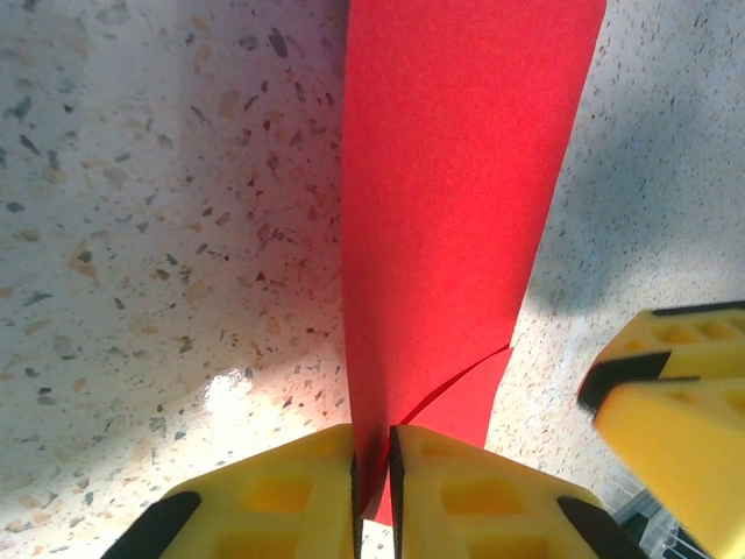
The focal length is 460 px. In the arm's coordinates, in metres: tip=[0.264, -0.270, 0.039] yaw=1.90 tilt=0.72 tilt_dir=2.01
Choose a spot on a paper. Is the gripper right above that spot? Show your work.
Paper: at (454, 210)
Spot straight below the gripper: (302, 380)
Offset right in the picture ~ 0.050 m
Offset up in the picture ~ 0.036 m
Picture right, in the arm's axes = (cos(yaw), sin(yaw)) = (cos(1.90), sin(1.90)) = (-0.323, 0.946)
Picture up, in the arm's axes = (-sin(yaw), cos(yaw)) = (-0.946, -0.323)
Move = offset right * picture right + offset up * picture up = 0.050 * (-0.323, 0.946) + 0.036 * (-0.946, -0.323) = (-0.050, 0.036) m
Target = tip + move = (0.264, -0.270) + (-0.050, 0.036) = (0.214, -0.234) m
Length of the move = sqrt((-0.050)**2 + 0.036**2) = 0.062 m
Lined up (within 0.02 m)? 0.062 >= 0.02, so no
